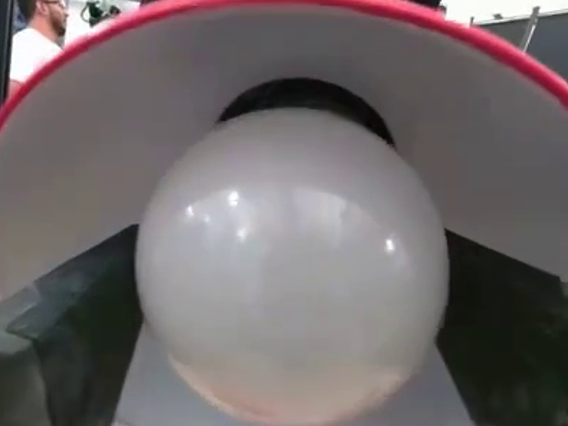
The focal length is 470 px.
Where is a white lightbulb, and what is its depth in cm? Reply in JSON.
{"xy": [291, 264], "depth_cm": 6.8}
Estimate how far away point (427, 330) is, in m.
0.075
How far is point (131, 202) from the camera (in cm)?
10.9
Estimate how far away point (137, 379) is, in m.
0.122
